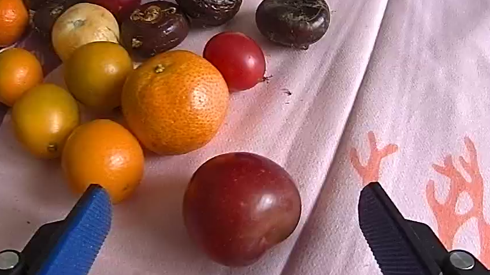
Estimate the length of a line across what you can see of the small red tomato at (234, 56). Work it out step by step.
Actual size: about 3.1 cm
Edge pixels: (217, 34), (256, 83)
Size in the image = sqrt((256 - 217)^2 + (83 - 34)^2) = 63 px
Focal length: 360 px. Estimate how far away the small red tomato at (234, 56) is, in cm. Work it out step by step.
Distance = focal length * actual size / size in the image = 360 * 3.1 / 63 = 17.7 cm
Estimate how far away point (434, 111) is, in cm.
15.3
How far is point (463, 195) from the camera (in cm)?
12.4
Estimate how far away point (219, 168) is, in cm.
11.5
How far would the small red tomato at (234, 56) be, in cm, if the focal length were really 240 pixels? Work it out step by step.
Distance = focal length * actual size / size in the image = 240 * 3.1 / 63 = 11.8 cm
